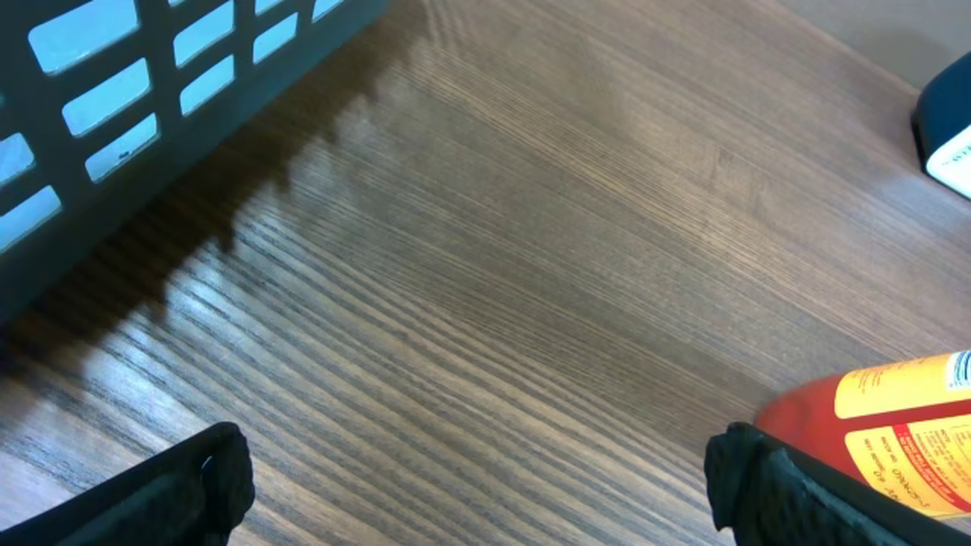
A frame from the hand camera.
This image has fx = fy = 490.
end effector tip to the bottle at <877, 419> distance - 17.2 cm
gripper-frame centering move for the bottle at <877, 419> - right 14.7 cm, down 5.7 cm
